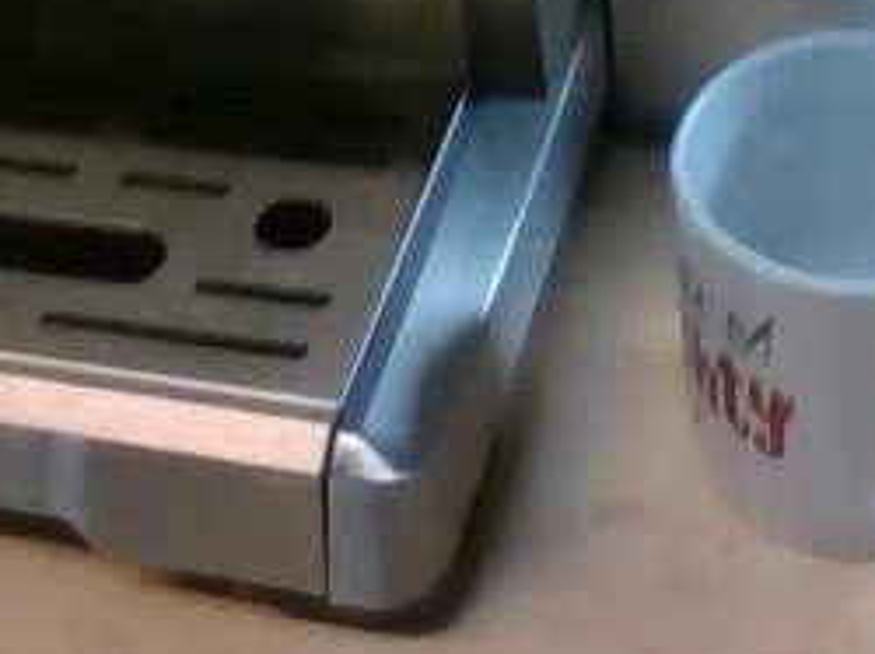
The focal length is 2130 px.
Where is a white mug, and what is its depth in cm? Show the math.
Pixel: (859, 176)
Opposite edges: (850, 554), (865, 33)
Apparent span = sqrt((865 - 850)^2 + (554 - 33)^2) = 521 px
Actual span: about 12.0 cm
Depth = focal length * actual span / apparent span = 2130 * 12.0 / 521 = 49.1 cm
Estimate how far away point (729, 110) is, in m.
0.488
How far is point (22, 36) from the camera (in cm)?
58.5
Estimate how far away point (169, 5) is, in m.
0.568
